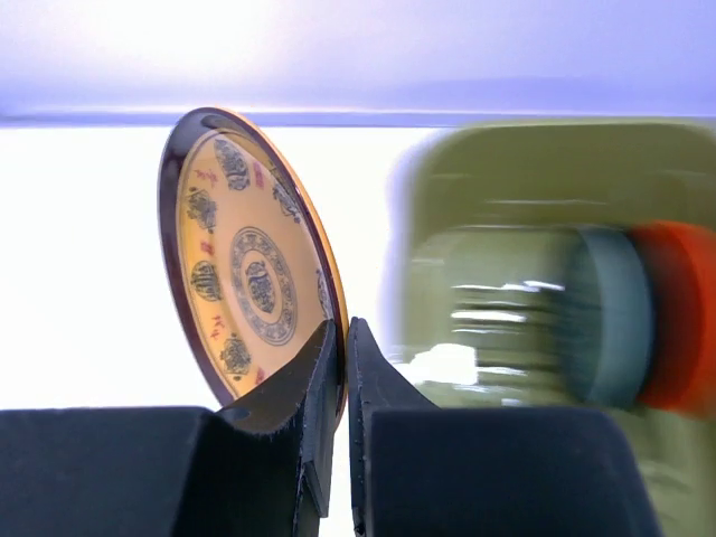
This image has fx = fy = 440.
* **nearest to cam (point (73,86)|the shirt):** No shirt visible
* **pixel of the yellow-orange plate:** (252,280)
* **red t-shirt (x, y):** Not in view
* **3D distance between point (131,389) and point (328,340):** 0.44 metres
